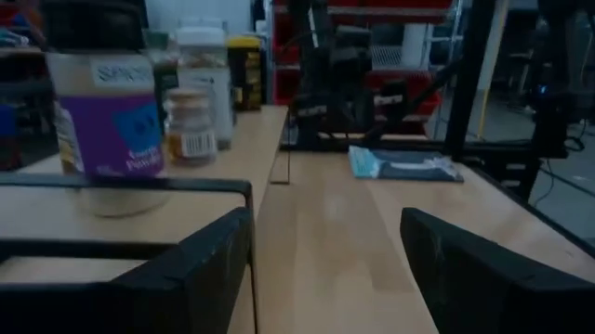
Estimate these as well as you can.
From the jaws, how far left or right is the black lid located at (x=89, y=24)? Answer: left by 4.3 inches
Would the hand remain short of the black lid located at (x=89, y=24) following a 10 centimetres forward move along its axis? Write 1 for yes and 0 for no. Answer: 0
